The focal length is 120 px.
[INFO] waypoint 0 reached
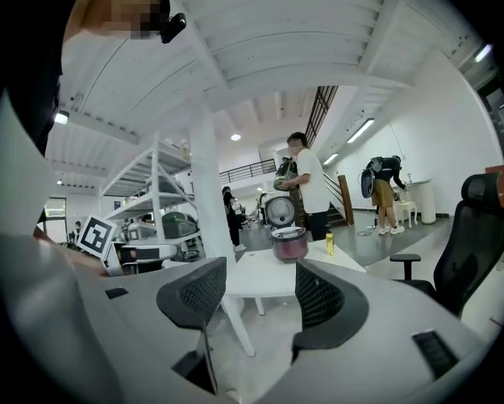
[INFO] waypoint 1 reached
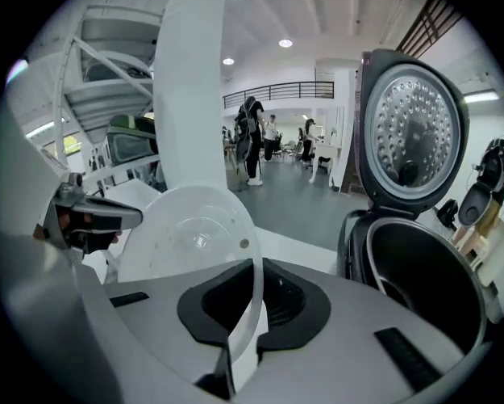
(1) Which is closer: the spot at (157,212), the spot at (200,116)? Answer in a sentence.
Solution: It looks like the spot at (157,212) is nearer.
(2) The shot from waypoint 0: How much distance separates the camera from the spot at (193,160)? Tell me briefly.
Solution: Depth: 4.1 feet.
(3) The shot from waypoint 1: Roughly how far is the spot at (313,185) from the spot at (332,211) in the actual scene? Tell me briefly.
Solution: Somewhere around 2.7 feet.
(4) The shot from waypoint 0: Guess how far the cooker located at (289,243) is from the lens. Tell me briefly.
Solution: 2.3 feet.
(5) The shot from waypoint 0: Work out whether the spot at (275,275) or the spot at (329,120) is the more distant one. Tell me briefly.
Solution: Probably the spot at (329,120).
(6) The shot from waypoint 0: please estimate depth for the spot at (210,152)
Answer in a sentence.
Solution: The depth is 4.4 feet.
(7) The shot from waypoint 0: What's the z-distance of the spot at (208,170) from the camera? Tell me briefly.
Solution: Around 4.1 feet.
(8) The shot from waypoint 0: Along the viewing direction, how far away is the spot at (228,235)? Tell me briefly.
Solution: Depth: 4.6 feet.
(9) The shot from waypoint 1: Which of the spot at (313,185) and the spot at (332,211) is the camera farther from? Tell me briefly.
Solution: The spot at (313,185).
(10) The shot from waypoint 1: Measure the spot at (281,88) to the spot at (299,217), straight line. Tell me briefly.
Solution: Roughly 18.7 feet in a straight line.
